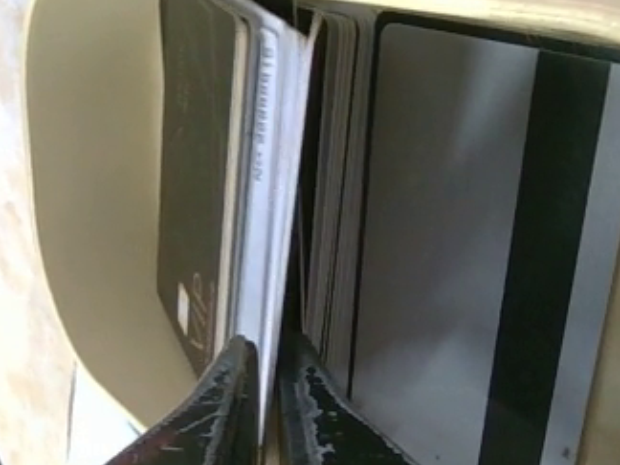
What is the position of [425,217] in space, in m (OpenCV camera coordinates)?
(0.022, -0.003, 0.159)

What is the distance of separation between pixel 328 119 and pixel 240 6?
27 mm

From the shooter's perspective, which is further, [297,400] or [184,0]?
[184,0]

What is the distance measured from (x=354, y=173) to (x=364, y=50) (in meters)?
0.024

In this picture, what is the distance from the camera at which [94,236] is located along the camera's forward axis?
0.700ft

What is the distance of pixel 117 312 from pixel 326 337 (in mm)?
64

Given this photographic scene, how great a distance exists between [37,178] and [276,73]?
0.098m

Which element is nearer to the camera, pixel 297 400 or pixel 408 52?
pixel 297 400

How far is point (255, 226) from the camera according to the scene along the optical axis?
0.469 ft

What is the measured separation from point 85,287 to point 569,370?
0.406ft

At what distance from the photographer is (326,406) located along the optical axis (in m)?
0.105

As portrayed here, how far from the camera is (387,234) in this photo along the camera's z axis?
16.8 cm

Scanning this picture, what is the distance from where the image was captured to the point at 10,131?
0.344 meters

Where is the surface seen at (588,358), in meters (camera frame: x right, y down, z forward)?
(0.045, 0.021, 0.136)

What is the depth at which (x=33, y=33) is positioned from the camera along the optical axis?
0.626ft

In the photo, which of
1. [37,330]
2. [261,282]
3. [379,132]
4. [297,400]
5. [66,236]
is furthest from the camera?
[37,330]

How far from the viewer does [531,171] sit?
138 mm

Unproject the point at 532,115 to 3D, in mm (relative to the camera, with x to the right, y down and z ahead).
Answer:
(36, -19, 135)

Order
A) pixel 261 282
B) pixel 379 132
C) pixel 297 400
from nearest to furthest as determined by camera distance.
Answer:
pixel 297 400 → pixel 261 282 → pixel 379 132

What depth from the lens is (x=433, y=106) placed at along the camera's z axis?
151 mm

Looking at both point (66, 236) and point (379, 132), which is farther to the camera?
point (66, 236)

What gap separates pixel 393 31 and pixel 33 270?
246mm

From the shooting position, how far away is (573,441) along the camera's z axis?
141mm
